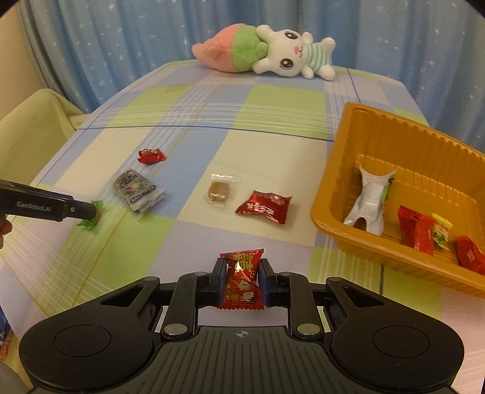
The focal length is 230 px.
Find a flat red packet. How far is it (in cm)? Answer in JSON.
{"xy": [263, 205], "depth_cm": 22.2}
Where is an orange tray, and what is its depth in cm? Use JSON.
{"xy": [334, 188], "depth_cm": 16.2}
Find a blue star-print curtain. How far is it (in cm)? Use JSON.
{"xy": [120, 36], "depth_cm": 63.3}
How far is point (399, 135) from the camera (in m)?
0.230
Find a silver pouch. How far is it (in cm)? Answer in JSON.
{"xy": [368, 205], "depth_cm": 19.4}
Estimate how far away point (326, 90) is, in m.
0.400
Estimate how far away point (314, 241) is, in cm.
20.7
